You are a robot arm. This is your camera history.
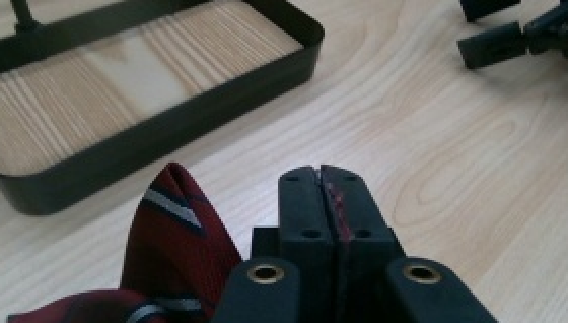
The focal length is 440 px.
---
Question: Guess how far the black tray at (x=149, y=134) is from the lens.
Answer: 213 mm

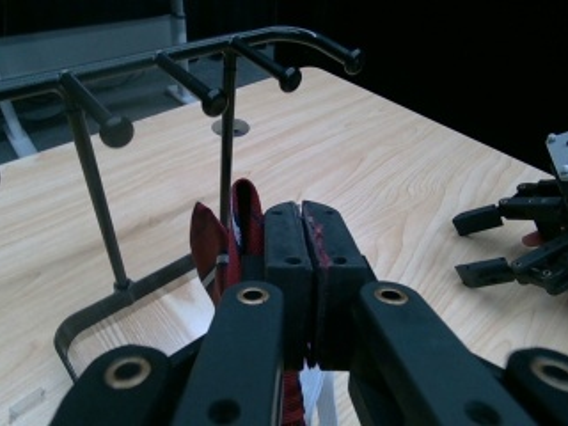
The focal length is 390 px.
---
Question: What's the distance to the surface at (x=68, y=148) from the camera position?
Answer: 432 mm

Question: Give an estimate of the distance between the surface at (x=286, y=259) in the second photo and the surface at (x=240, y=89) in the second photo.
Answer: 541 mm

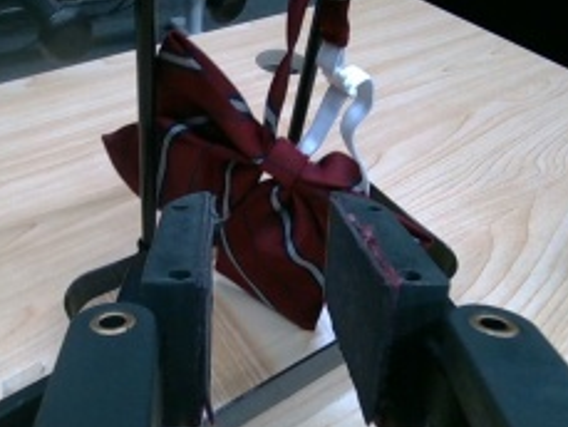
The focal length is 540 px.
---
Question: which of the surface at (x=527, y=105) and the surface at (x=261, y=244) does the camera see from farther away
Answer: The surface at (x=527, y=105)

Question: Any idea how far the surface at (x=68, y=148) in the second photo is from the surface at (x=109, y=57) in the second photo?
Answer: 1300 mm

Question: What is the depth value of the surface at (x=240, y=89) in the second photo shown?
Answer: 582 mm

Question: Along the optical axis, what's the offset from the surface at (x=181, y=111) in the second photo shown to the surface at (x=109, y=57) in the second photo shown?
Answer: 995 mm

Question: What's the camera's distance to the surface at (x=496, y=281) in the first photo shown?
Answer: 213 mm

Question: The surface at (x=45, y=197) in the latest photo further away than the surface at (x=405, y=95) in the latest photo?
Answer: No

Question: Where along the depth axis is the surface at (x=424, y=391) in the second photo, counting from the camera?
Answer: 51 mm

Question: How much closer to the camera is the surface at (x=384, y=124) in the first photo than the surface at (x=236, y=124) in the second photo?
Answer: 232 mm

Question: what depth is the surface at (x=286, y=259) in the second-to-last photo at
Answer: 83 mm

